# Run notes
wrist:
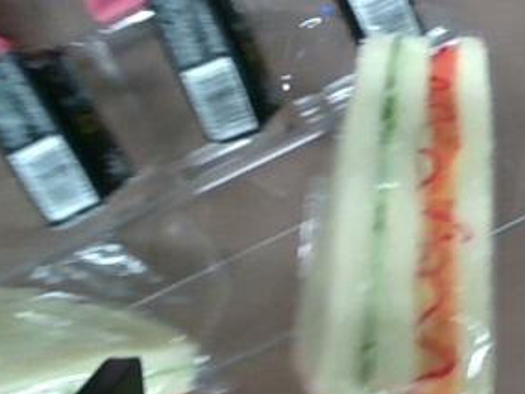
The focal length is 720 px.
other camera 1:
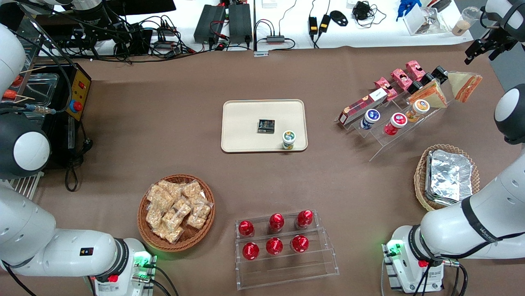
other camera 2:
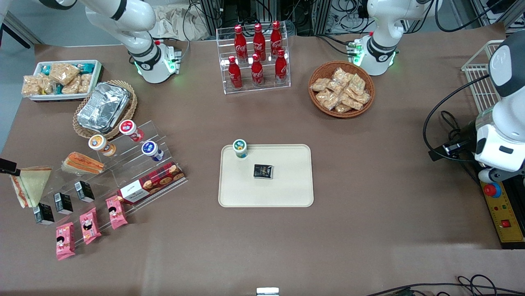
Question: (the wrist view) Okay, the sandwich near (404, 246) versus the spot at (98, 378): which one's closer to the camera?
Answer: The spot at (98, 378).

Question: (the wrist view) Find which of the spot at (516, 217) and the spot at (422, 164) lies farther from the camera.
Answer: The spot at (516, 217).

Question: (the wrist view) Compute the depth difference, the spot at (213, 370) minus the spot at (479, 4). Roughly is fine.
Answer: 8 cm.

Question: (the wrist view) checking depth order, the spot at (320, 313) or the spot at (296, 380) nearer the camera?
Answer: The spot at (320, 313).

